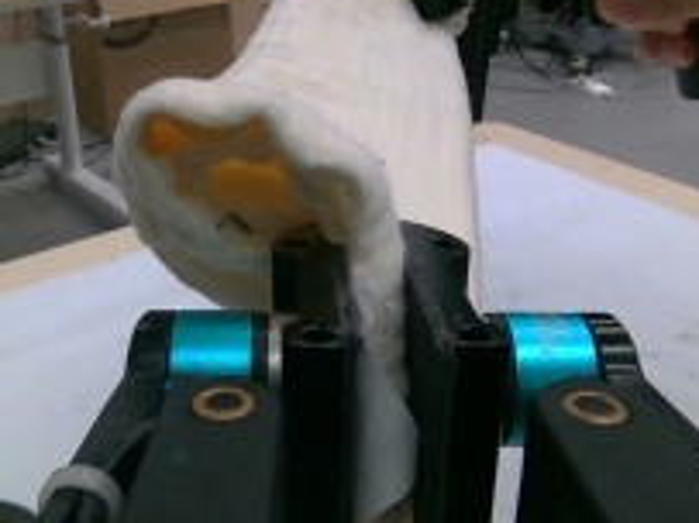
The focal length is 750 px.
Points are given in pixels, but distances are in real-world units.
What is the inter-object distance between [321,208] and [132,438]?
0.044 meters

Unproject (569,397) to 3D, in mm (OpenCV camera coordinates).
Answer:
(21, 13, 74)

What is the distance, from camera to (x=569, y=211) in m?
0.612

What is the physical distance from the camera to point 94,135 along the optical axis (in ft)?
8.250

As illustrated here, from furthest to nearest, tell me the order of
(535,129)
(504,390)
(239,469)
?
(535,129) > (504,390) > (239,469)

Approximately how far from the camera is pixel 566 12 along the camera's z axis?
4.041 metres

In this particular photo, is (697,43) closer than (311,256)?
No

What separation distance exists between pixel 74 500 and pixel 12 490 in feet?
1.016

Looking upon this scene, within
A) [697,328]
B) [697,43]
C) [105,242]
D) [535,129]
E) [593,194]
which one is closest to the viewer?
[697,43]

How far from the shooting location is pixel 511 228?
0.579m

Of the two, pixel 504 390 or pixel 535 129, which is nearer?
pixel 504 390

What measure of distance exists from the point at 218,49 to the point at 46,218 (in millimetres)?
972

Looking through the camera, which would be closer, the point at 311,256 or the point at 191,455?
the point at 191,455

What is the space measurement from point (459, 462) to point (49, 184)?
227.3 cm

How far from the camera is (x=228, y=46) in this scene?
103.89 inches

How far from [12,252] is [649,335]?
1691 mm

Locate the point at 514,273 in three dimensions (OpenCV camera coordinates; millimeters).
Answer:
(111, 8, 520)

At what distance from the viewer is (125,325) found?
0.445 meters

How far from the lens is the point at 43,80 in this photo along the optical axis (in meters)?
1.938

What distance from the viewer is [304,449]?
0.270 feet

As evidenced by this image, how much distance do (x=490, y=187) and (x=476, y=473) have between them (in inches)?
22.77

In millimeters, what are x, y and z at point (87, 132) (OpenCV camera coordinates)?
(-914, -450, 2533)

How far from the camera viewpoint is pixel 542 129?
9.252 ft
